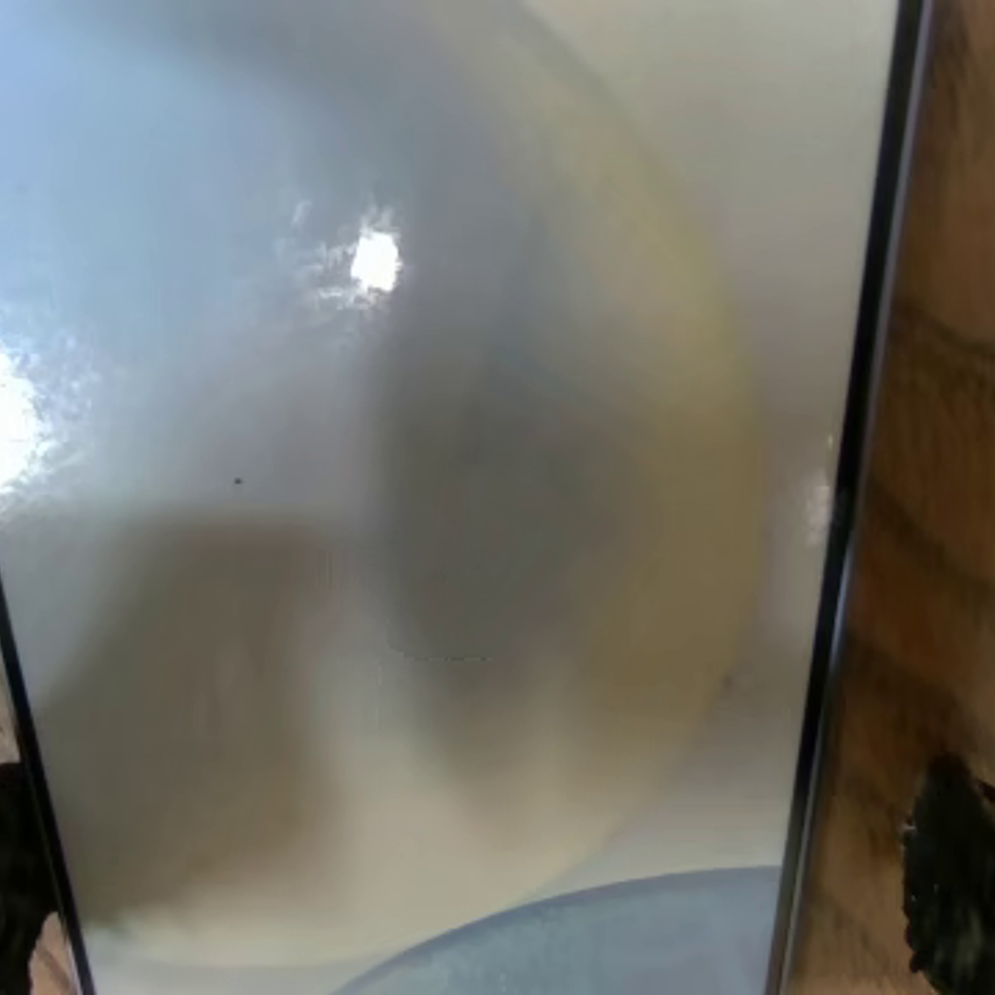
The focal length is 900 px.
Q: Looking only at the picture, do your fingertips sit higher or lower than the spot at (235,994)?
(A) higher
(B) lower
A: A
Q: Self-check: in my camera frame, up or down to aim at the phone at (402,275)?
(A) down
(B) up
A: B
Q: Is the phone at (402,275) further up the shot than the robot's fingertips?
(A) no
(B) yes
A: B
